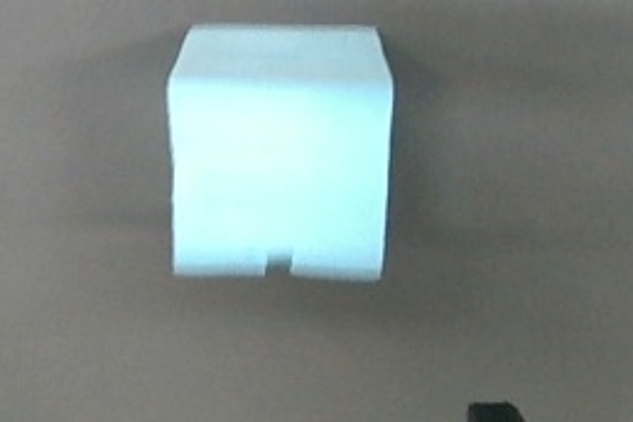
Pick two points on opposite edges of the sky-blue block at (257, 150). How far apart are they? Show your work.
Actual size ≈ 5.8 cm
Edge pixels: (173, 149), (389, 154)
Size in the image = √((389 − 173)² + (154 − 149)²) = 216 px
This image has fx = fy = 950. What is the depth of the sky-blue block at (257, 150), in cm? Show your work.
Depth = focal length × actual size ÷ size in the image = 950 × 5.8 ÷ 216 = 25.5 cm
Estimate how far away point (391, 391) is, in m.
0.350
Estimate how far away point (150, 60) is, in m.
0.314
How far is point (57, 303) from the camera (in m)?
0.344
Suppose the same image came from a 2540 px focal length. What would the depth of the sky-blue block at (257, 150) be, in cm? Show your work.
Depth = focal length × actual size ÷ size in the image = 2540 × 5.8 ÷ 216 = 68.2 cm
